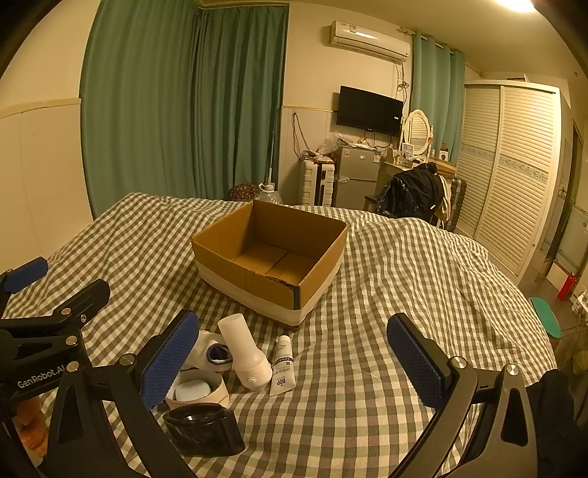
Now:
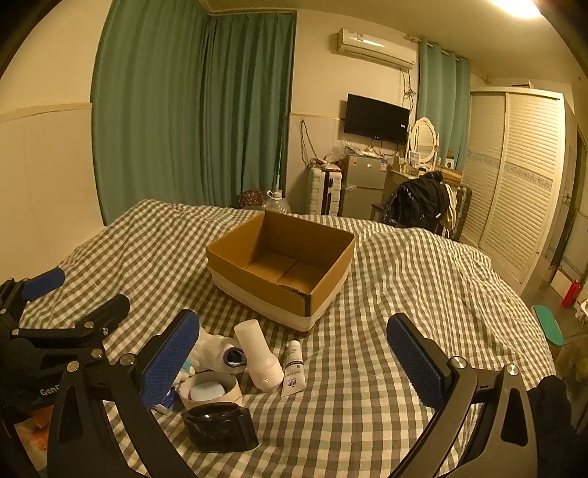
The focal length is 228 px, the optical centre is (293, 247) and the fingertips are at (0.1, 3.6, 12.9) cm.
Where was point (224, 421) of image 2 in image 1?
[206, 423]
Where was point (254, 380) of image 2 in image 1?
[241, 378]
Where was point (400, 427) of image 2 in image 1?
[398, 430]
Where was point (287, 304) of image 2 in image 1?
[275, 296]
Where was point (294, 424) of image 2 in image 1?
[283, 428]
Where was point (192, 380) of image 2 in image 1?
[177, 378]
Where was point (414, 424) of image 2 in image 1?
[414, 426]
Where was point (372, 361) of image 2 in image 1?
[367, 357]
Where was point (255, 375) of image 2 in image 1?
[242, 373]
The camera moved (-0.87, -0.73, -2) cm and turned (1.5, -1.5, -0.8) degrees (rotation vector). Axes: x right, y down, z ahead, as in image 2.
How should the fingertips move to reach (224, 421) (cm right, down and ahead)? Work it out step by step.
Match in image 1: (206, 423)
Lens distortion: too large to triangulate
Depth by eye ≈ 15.6 cm
Right of the camera ≈ -6.4 cm
Down from the camera ≈ 15.9 cm
Offset = (right, down, depth) - fingertips = (-6.4, 15.9, 15.6) - (0.1, 3.6, 12.9) = (-6.5, 12.3, 2.7) cm
If I closed now, would that point be between the fingertips? no
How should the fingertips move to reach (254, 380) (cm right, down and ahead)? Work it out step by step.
Match in image 1: (241, 378)
Lens distortion: too large to triangulate
Depth by eye ≈ 25.2 cm
Right of the camera ≈ -5.0 cm
Down from the camera ≈ 17.0 cm
Offset = (right, down, depth) - fingertips = (-5.0, 17.0, 25.2) - (0.1, 3.6, 12.9) = (-5.1, 13.4, 12.3) cm
If I closed now, would that point be between the fingertips? no
